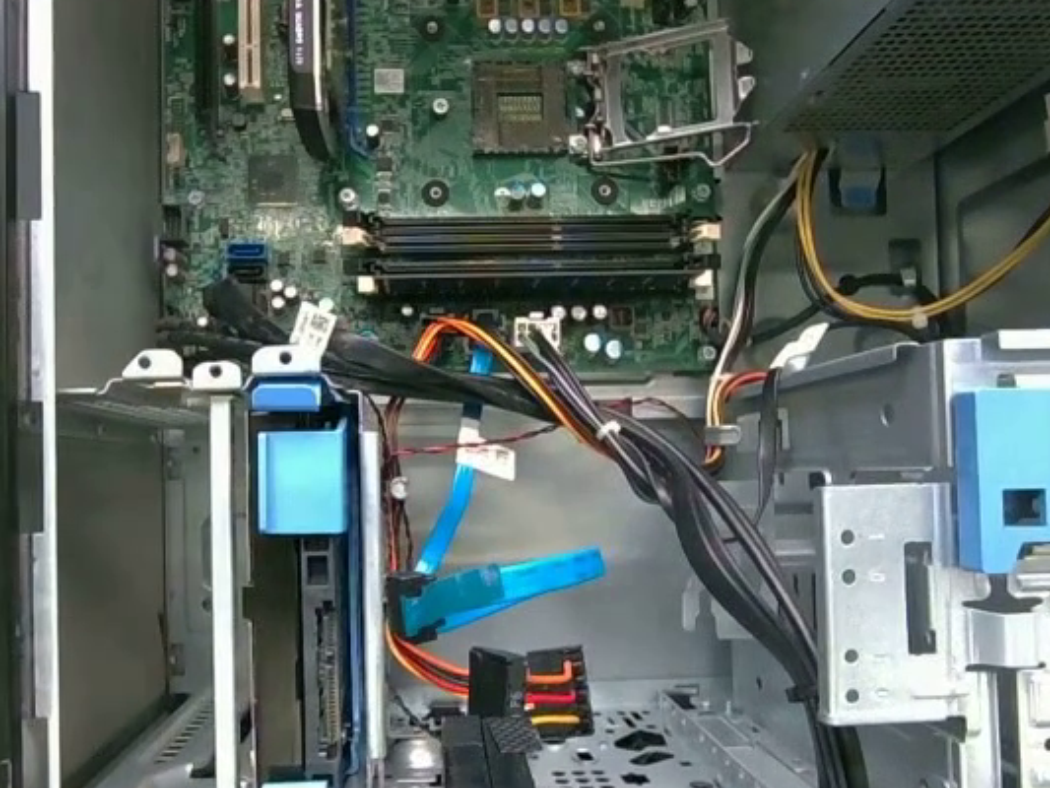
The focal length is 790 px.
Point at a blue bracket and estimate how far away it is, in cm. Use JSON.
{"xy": [1009, 428], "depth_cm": 18.9}
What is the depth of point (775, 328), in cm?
35.2
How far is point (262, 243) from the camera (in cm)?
33.5
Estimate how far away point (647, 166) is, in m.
0.345
